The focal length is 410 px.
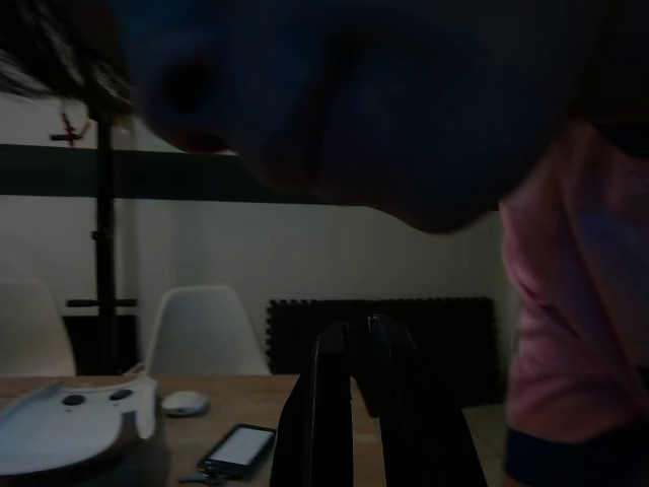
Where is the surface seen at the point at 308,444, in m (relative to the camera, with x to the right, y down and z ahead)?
(-0.003, 0.033, 0.066)

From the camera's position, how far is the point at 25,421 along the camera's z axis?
0.55 meters

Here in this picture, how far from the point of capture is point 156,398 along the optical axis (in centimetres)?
64.7

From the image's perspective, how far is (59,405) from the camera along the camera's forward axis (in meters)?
0.60

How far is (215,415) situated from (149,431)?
0.14 metres

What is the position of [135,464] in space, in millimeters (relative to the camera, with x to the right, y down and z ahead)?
(-227, 267, 486)

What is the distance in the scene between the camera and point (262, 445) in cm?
52.5

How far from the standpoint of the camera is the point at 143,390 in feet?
2.09

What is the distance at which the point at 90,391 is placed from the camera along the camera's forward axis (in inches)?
25.89

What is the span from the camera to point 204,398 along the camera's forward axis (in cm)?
64.7

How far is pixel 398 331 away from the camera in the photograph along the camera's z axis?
91mm

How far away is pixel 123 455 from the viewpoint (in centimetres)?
50.2

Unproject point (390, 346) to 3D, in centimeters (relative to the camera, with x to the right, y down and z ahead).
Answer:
(1.4, 2.2, 8.5)
